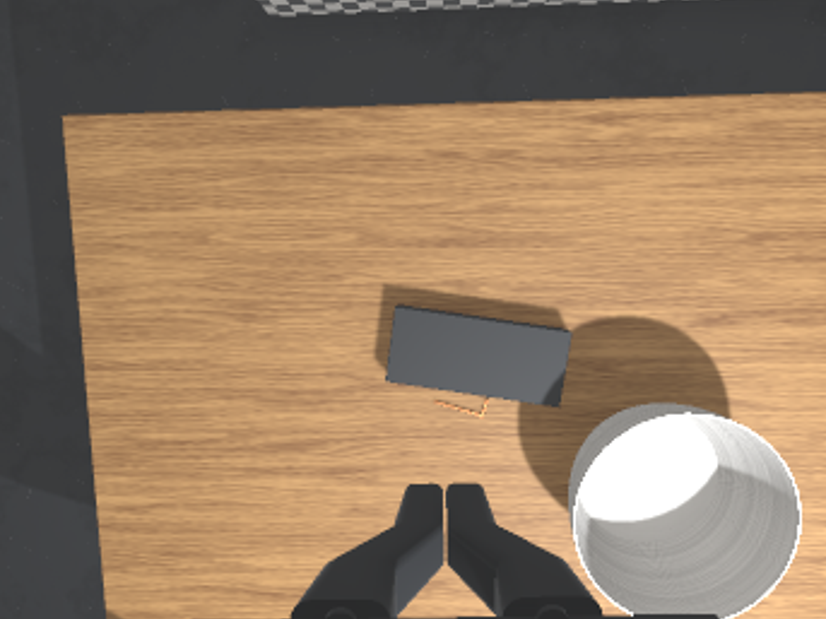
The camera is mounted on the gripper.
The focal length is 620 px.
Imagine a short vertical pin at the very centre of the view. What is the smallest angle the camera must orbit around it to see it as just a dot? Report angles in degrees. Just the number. 7
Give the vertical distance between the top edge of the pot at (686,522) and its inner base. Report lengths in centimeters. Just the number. 9.8
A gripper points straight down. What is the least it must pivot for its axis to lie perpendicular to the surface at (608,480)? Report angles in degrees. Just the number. 0
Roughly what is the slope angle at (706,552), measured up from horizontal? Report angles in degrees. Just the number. 76
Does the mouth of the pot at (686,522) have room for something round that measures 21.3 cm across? no
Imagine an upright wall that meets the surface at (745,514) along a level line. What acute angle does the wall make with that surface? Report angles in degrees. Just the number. 12
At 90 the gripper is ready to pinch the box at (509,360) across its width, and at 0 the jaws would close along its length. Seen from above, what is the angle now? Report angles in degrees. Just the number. 9
